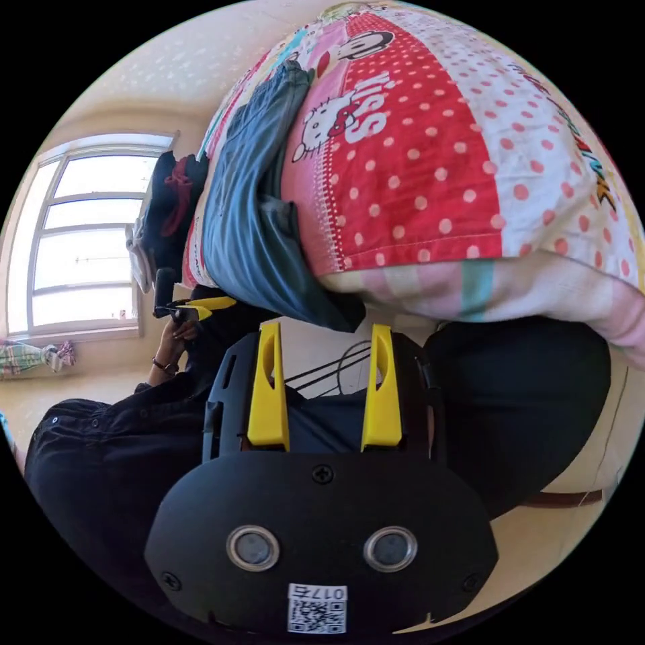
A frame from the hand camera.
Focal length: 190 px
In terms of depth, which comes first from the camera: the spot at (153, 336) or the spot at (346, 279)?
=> The spot at (346, 279).
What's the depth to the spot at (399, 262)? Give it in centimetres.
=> 11.1 cm.
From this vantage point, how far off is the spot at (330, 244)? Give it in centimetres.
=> 13.9 cm.
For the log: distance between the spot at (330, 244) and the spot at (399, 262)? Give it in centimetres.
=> 5.7 cm.
